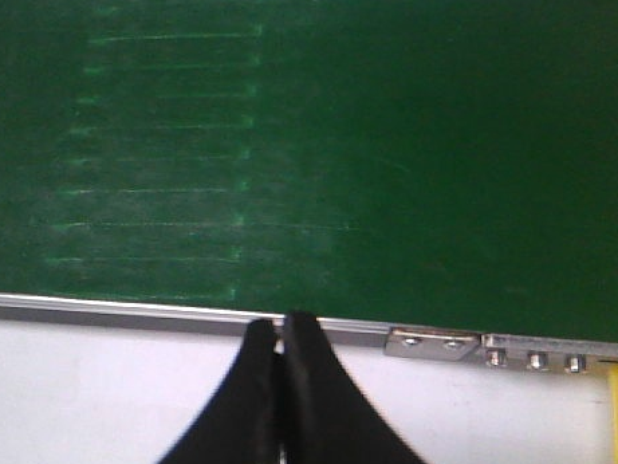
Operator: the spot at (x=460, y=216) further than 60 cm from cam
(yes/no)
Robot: no
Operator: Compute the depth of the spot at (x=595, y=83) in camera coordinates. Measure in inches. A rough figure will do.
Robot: 11 in
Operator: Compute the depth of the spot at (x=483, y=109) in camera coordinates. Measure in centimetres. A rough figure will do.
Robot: 28 cm
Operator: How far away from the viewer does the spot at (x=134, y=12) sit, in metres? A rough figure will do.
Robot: 0.30 m
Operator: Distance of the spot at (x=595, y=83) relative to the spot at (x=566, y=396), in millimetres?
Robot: 138 mm
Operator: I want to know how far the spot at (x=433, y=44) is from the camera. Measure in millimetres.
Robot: 284 mm
